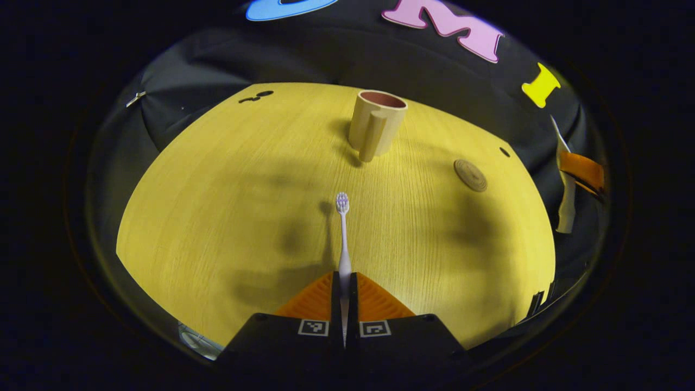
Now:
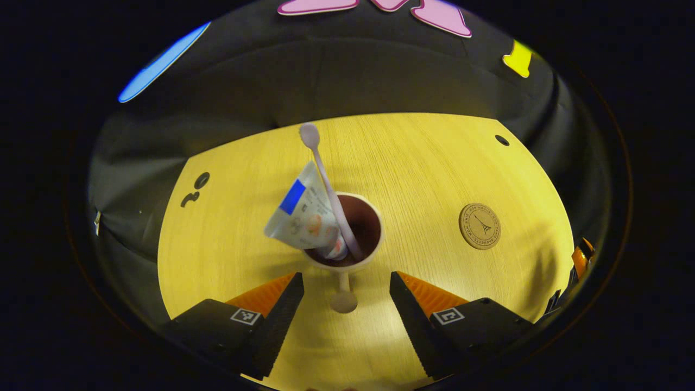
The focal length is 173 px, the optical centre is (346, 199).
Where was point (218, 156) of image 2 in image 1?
[279, 88]
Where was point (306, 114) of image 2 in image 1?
[362, 82]
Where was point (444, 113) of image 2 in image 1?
[462, 118]
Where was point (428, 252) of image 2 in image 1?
[427, 165]
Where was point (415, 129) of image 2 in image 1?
[435, 115]
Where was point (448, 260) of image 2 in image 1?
[442, 177]
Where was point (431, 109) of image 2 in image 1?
[452, 111]
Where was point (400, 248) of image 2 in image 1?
[407, 155]
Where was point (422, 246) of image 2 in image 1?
[423, 160]
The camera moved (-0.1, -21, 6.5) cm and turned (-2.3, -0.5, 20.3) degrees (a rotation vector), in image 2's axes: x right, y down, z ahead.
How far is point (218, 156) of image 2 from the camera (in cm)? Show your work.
Same point in image 1: (279, 88)
Lens distortion: too large to triangulate
Depth ≈ 35.9 cm
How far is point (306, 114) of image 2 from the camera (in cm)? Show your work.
Same point in image 1: (362, 82)
Lens distortion: too large to triangulate
Depth ≈ 36.8 cm
